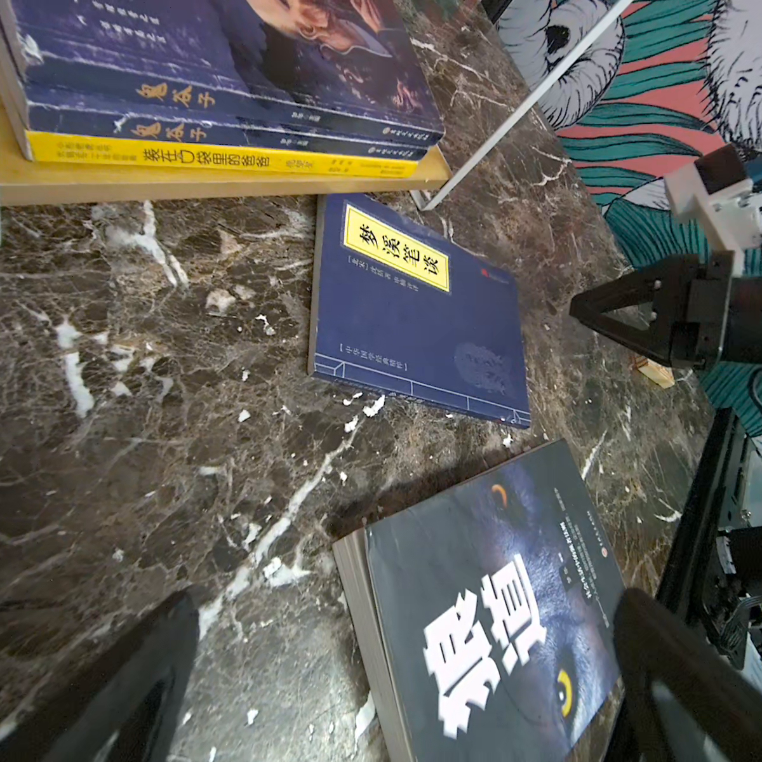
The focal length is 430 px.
Question: If the image were flipped vertically, which would be further left, the yellow book at pixel column 213, row 157 or the black book at pixel column 485, row 627?
Answer: The yellow book.

Question: Suppose the picture is spun 180°: on which side of the black book at pixel column 485, row 627 does the yellow book at pixel column 213, row 157 land, right or left?
Answer: Right.

